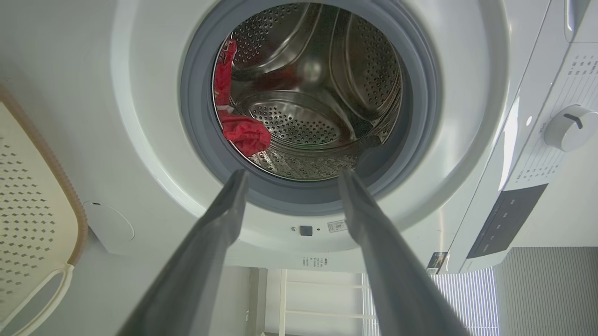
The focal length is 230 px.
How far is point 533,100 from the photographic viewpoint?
0.863 feet

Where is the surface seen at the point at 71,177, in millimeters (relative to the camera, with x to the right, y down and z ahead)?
(-398, 26, 393)

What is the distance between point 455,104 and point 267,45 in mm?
513

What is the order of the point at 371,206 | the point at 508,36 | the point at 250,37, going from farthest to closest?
the point at 250,37 → the point at 508,36 → the point at 371,206

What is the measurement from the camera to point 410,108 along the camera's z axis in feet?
0.98

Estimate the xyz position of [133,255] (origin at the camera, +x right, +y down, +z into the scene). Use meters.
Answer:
(-0.361, 0.207, 0.500)

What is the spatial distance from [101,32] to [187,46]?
0.324 feet

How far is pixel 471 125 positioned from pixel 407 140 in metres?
0.08

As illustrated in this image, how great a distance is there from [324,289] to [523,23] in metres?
2.30

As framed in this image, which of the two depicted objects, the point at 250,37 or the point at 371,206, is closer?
the point at 371,206

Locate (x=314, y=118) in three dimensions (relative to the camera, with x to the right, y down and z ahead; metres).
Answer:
(0.056, -0.140, 0.745)

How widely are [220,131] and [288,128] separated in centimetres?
38.4

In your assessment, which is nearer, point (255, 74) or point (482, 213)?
point (482, 213)

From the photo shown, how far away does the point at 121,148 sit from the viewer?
34.7 cm

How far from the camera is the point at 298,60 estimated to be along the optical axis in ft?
2.11

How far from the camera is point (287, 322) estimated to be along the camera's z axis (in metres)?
2.11

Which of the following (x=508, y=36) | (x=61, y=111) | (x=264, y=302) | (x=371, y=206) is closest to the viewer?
(x=371, y=206)

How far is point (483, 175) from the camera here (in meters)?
0.32

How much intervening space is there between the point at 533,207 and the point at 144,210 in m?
0.66

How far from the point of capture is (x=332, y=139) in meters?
0.78

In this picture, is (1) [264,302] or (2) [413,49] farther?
(1) [264,302]

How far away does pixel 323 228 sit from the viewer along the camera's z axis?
1.372 feet

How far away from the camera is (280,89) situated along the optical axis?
27.41 inches
